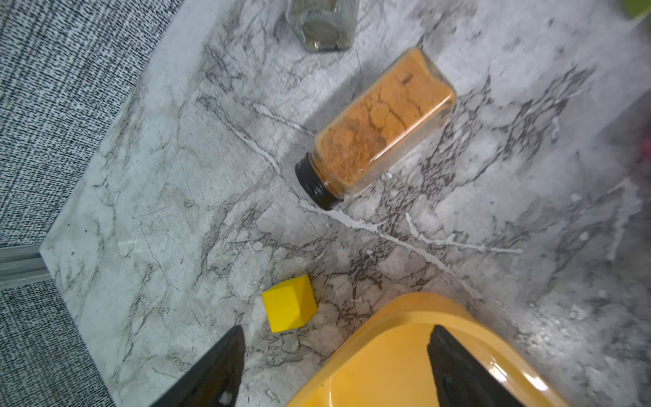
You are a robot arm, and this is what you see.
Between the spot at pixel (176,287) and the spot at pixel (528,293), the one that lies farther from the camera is the spot at pixel (176,287).
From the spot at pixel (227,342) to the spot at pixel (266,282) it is five inches.
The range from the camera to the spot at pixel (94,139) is eleven inches.
